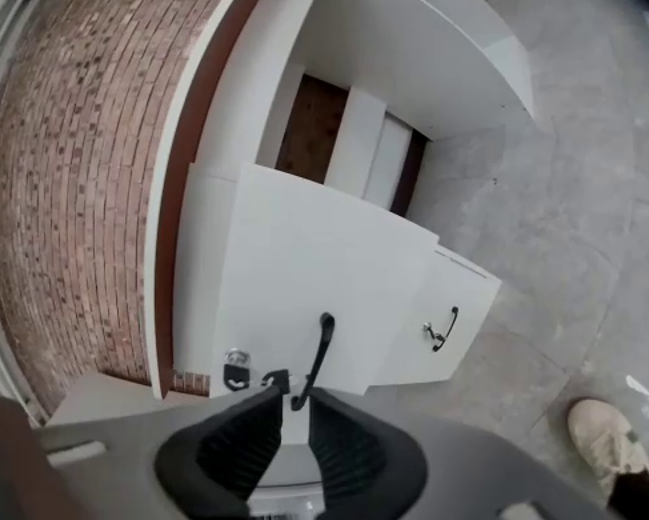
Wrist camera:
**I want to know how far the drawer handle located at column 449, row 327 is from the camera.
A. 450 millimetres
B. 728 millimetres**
A

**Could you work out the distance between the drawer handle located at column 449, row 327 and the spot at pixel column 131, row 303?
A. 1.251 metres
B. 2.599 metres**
A

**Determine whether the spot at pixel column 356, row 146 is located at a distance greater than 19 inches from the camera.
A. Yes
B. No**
A

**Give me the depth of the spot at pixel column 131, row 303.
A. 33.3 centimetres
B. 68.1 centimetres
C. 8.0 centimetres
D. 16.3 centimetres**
B

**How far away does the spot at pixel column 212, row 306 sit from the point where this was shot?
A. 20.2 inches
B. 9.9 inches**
B

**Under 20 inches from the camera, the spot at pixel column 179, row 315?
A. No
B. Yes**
B

